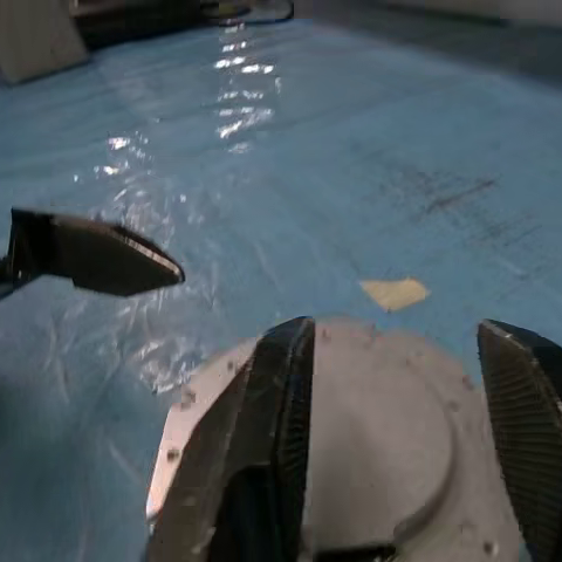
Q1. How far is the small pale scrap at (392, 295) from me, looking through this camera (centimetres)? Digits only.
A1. 22.6

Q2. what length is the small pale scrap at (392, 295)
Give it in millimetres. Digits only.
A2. 29

